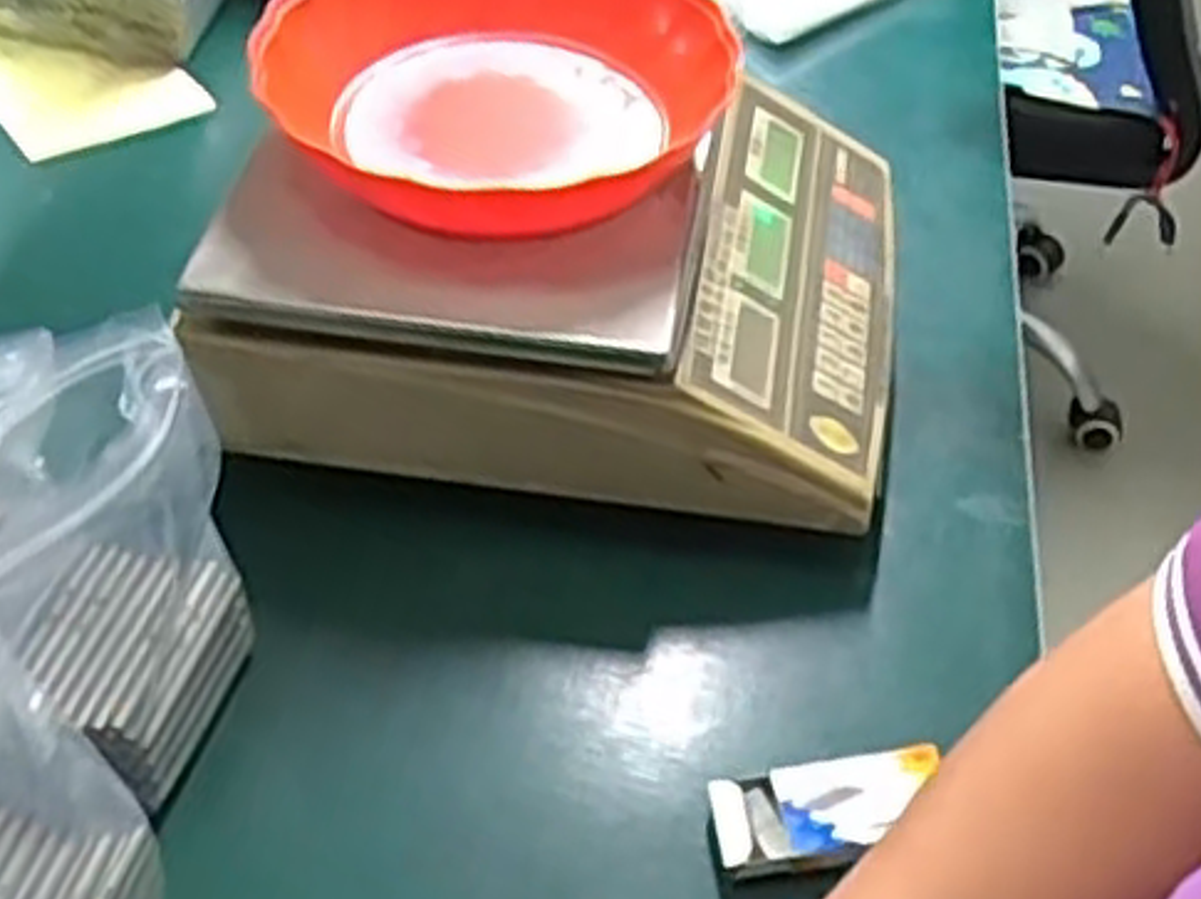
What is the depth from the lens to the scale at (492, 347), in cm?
73.3
